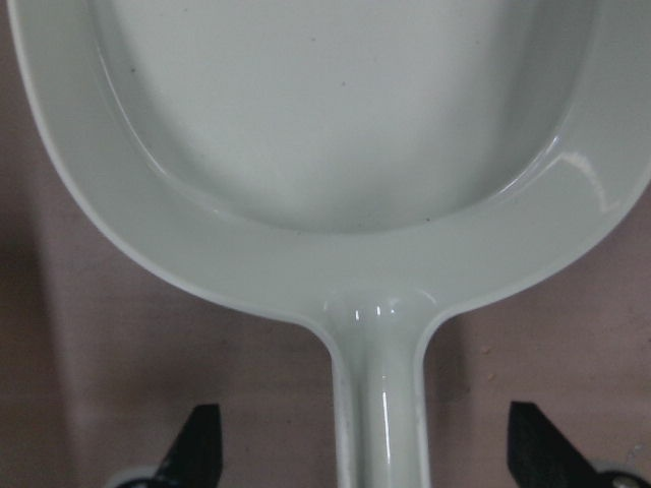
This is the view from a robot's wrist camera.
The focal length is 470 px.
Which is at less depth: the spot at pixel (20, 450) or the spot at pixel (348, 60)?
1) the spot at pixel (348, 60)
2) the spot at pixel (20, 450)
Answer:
1
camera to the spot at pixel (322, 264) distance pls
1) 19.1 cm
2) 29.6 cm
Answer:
1
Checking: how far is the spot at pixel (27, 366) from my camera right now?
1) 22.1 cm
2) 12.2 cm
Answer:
1
